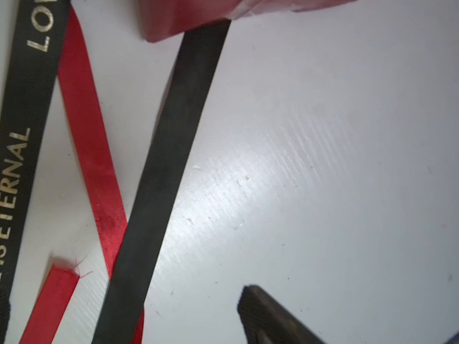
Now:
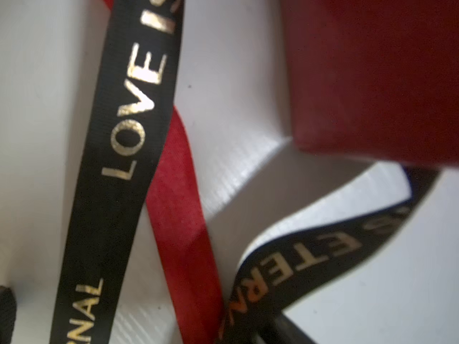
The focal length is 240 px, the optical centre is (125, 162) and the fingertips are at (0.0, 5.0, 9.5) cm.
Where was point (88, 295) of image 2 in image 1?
[19, 140]
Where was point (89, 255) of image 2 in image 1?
[19, 109]
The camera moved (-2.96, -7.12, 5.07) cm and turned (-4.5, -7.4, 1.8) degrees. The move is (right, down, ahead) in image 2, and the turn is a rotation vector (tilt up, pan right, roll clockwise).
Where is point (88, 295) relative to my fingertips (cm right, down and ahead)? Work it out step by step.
In image 1: (19, 140)
Lens distortion: small
With the camera's turn undone = (19, 140) rotated by (4.5, 7.4, -1.8) degrees = (53, 125)
Shift in y = 125 - 295 = -170 px
Pixels from centre = 125 - 162 = -37 px
Depth = (focal length * move down - pixels from centre * move ahead) / shift = (240 * (-7.12) - (-37) * 5.07) / (-170) = (-1708.8 - (-187.59)) / (-170) = -1521.21 / (-170) = 8.9 cm
Right of the camera ~ -1.4 cm
Down from the camera ~ 4.6 cm
Offset = (right, down, depth) - fingertips = (-1.4, 4.6, 8.9) - (0.0, 5.0, 9.5) = (-1.4, -0.4, -0.6) cm
Is that point where the fingertips would close? yes
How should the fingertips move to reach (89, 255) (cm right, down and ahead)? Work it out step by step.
In image 1: (19, 109)
Lens distortion: small
With the camera's turn undone = (19, 109) rotated by (4.5, 7.4, -1.8) degrees = (51, 95)
Shift in y = 95 - 255 = -160 px
Pixels from centre = 95 - 162 = -67 px
Depth = (focal length * move down - pixels from centre * move ahead) / shift = (240 * (-7.12) - (-67) * 5.07) / (-160) = (-1708.8 - (-339.69)) / (-160) = -1369.11 / (-160) = 8.6 cm
Right of the camera ~ -1.3 cm
Down from the camera ~ 3.1 cm
Offset = (right, down, depth) - fingertips = (-1.3, 3.1, 8.6) - (0.0, 5.0, 9.5) = (-1.3, -1.9, -0.9) cm
Is that point where the fingertips would close? no
